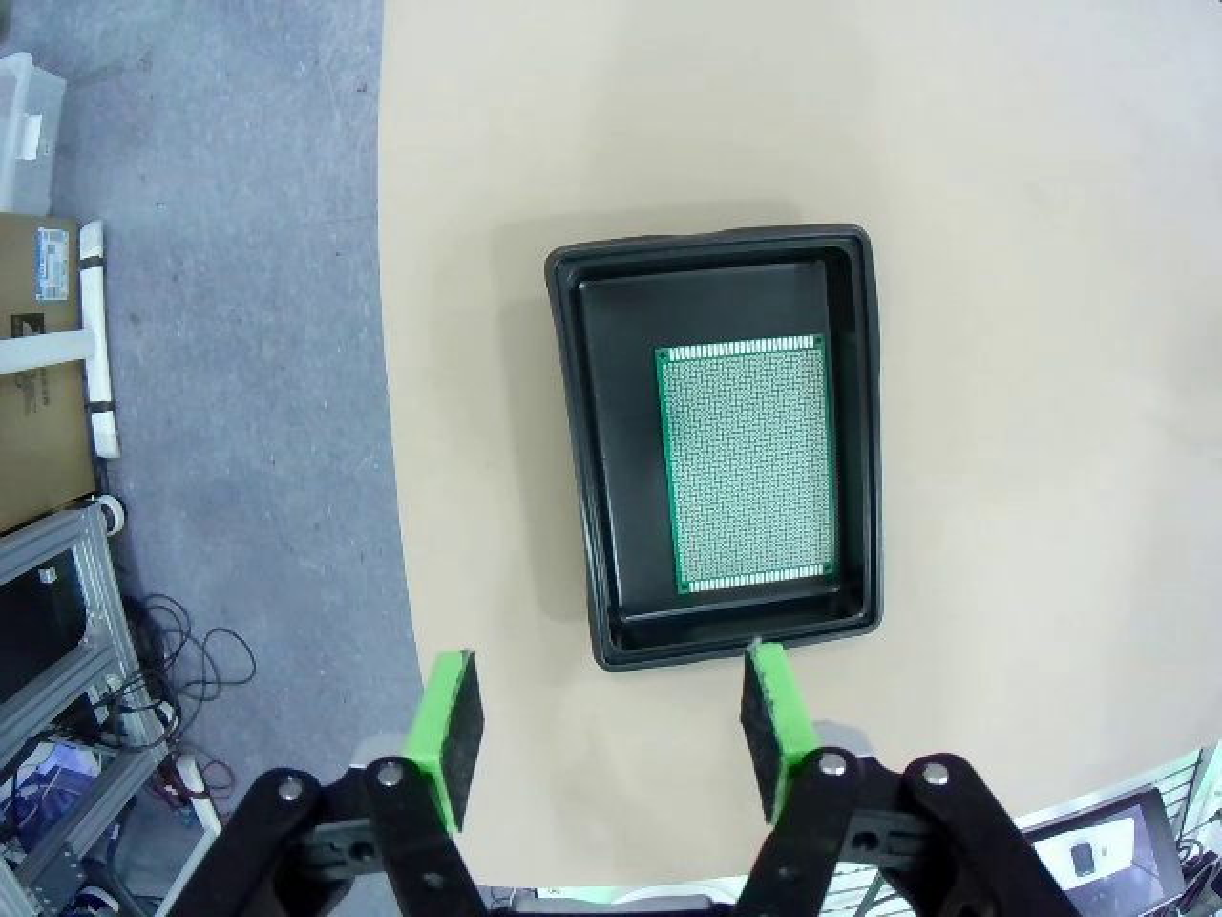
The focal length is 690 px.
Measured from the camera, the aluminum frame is 109.1 centimeters away.
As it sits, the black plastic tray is 3.2 centimeters tall.
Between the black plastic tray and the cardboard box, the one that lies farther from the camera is the cardboard box.
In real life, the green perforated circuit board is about 11.9 centimeters long.
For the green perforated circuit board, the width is 8.0 centimeters.
